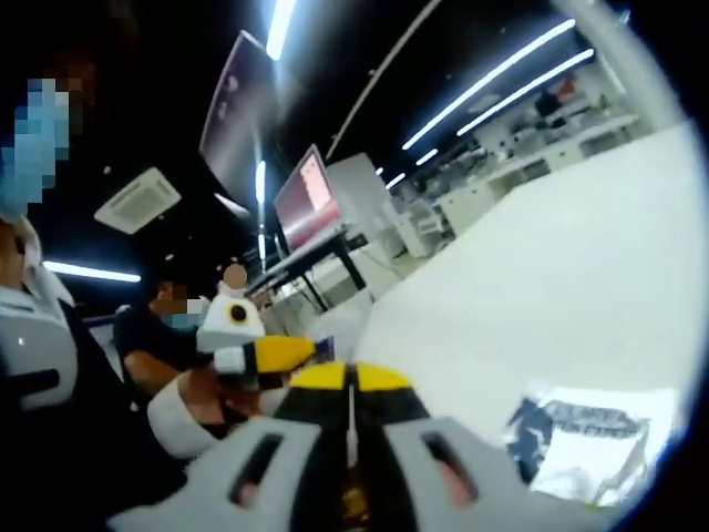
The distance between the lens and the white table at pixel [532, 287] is 202 millimetres.
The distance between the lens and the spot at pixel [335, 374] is 101 millimetres.
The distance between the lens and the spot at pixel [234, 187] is 831 millimetres.
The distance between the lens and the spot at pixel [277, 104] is 495 millimetres.
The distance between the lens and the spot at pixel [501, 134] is 3926 millimetres.
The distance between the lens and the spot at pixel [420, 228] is 3397 millimetres.
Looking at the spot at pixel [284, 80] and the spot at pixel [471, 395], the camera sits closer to the spot at pixel [471, 395].
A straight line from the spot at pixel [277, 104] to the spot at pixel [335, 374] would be 650 millimetres long.
